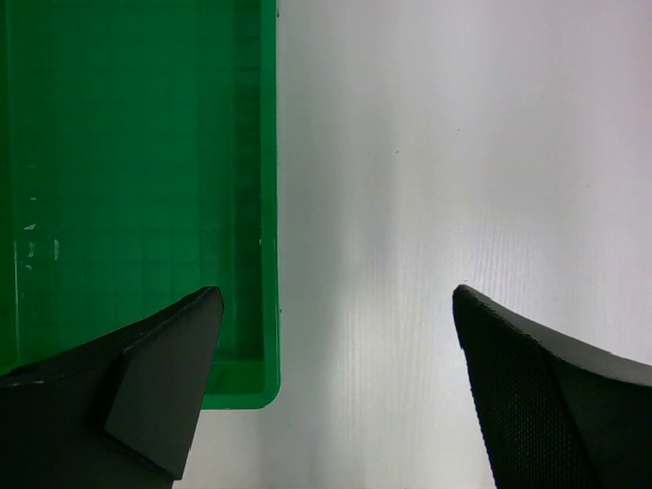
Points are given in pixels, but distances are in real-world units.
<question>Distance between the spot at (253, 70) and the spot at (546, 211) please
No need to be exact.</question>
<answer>0.28 meters</answer>
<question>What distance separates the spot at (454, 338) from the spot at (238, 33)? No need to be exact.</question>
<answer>0.32 meters</answer>
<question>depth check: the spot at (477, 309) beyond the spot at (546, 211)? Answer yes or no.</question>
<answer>No</answer>
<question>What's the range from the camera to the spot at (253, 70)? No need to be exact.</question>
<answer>0.34 meters</answer>
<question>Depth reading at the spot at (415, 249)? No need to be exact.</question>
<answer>0.35 meters</answer>
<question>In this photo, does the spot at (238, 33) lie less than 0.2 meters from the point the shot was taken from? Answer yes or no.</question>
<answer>No</answer>
